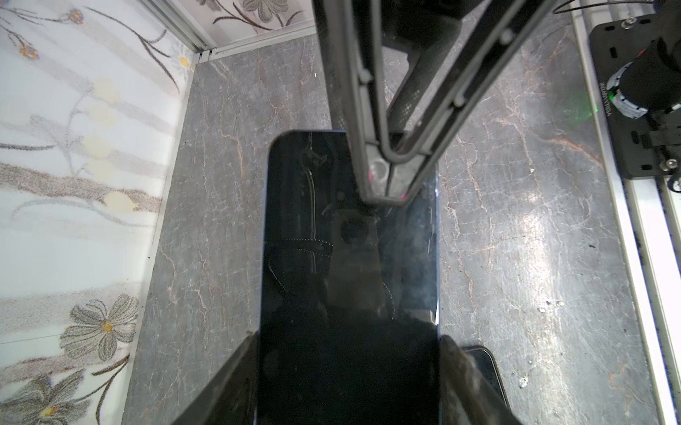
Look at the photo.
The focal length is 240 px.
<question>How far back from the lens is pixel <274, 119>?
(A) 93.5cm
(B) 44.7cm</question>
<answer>(B) 44.7cm</answer>
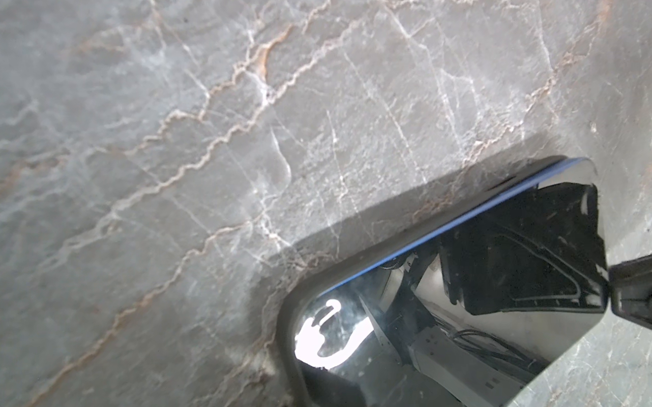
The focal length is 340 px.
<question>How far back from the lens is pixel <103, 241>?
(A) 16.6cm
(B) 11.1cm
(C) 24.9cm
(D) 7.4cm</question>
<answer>(D) 7.4cm</answer>
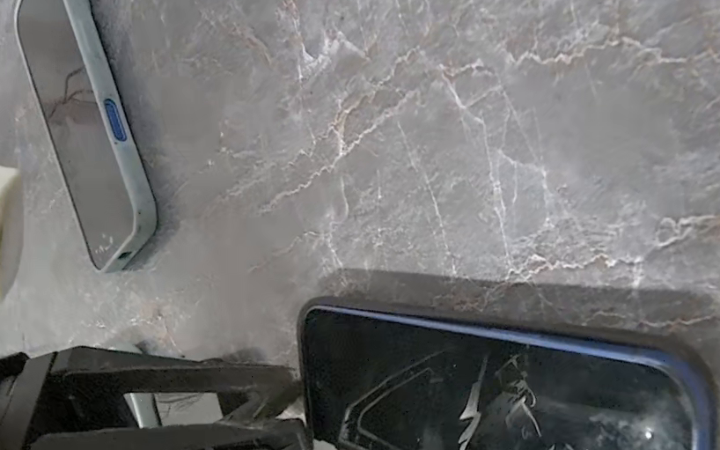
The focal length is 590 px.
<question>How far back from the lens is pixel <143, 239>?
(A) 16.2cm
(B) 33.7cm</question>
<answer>(B) 33.7cm</answer>
